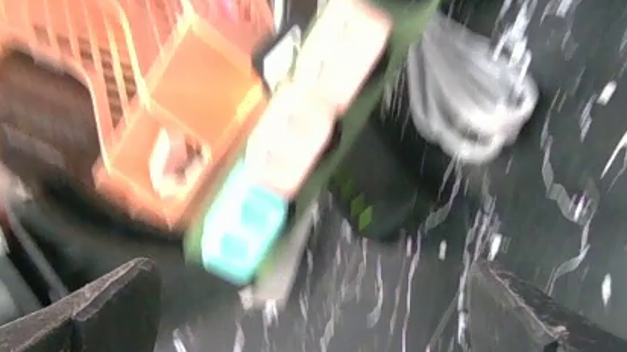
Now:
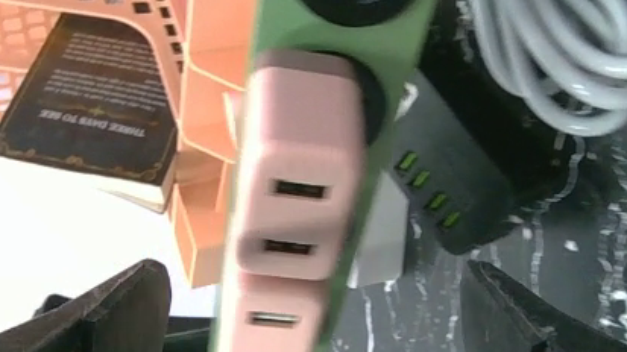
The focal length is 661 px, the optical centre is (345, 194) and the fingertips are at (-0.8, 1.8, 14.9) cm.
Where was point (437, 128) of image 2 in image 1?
[374, 158]
